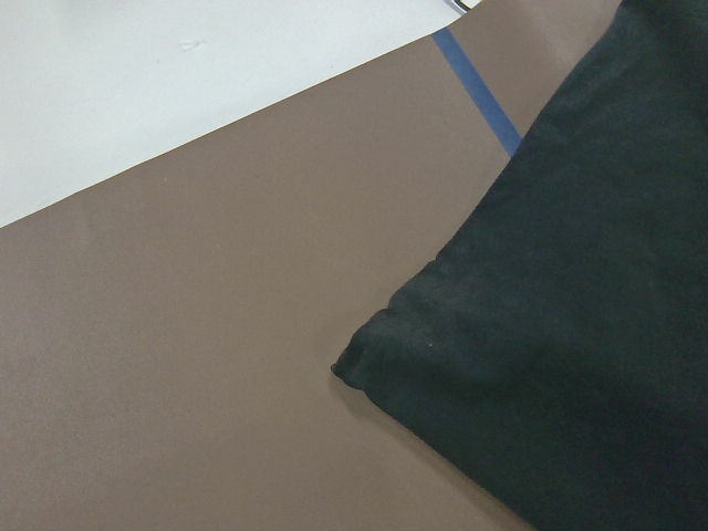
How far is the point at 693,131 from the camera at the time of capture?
9.57 inches

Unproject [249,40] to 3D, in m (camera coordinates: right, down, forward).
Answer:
(-0.094, -0.205, 0.462)

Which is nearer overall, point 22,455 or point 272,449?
point 272,449

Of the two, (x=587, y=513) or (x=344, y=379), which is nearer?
(x=587, y=513)

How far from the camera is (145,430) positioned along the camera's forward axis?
9.73 inches

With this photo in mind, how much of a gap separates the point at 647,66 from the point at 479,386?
0.186 metres

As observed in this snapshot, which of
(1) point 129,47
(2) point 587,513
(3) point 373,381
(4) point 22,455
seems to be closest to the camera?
(2) point 587,513

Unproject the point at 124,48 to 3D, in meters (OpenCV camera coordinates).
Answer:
(-0.218, -0.209, 0.487)

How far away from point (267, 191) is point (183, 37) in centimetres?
28.6

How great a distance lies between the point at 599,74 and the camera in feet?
0.870

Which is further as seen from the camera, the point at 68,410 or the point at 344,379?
the point at 68,410

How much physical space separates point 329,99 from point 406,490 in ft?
0.688

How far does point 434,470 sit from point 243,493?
8.5 cm

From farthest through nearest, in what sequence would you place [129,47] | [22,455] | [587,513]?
[129,47], [22,455], [587,513]

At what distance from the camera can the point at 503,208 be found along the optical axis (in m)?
0.251

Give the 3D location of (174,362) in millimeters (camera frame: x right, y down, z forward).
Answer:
(-90, 47, 257)

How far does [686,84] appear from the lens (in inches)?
9.93

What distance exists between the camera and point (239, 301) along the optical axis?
0.262 meters

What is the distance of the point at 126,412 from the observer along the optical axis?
0.827ft

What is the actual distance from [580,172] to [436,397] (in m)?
0.129

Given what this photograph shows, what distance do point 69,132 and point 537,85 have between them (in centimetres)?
40.0

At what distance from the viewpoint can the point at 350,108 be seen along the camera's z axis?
0.953 ft

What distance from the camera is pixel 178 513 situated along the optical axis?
0.231 metres
